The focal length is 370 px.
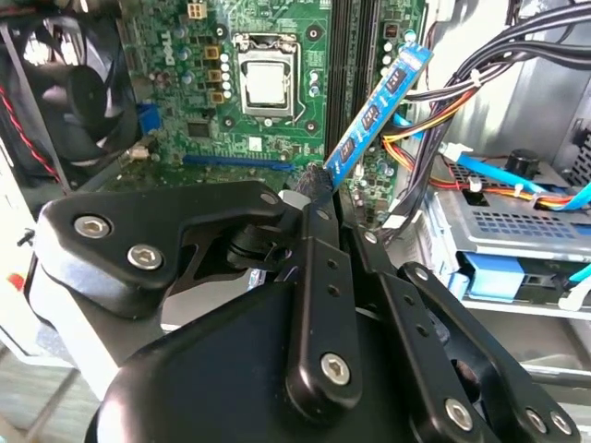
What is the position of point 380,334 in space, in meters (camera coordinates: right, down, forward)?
(0.021, 0.029, 0.091)

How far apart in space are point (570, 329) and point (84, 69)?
392 millimetres

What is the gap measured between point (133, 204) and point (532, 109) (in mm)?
339

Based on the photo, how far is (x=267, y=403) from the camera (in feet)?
0.201

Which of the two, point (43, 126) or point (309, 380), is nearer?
point (309, 380)

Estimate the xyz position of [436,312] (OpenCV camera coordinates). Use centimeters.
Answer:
(4.3, 2.9, 11.1)

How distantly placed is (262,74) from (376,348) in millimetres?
263

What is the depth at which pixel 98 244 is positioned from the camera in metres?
0.072

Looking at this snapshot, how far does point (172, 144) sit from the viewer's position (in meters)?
0.352

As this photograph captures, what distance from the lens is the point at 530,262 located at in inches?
8.53

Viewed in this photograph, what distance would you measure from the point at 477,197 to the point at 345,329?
23.6 cm

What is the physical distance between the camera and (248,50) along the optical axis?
29.0cm

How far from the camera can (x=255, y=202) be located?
112 mm

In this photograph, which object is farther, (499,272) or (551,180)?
(551,180)

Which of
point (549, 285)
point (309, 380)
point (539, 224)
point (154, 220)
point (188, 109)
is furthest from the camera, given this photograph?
point (188, 109)

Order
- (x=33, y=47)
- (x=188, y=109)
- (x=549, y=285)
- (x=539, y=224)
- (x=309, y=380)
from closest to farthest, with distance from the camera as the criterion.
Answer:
1. (x=309, y=380)
2. (x=33, y=47)
3. (x=549, y=285)
4. (x=539, y=224)
5. (x=188, y=109)

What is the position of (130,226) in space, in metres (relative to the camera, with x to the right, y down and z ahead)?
(-0.036, 0.002, 0.080)

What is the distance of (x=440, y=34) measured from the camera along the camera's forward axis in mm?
282

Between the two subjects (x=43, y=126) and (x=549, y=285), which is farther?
(x=549, y=285)

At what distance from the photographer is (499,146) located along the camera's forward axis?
0.327 meters

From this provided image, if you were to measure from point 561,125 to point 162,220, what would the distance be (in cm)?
35.3

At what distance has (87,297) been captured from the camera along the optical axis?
0.235ft

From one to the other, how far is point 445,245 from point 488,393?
0.517 feet
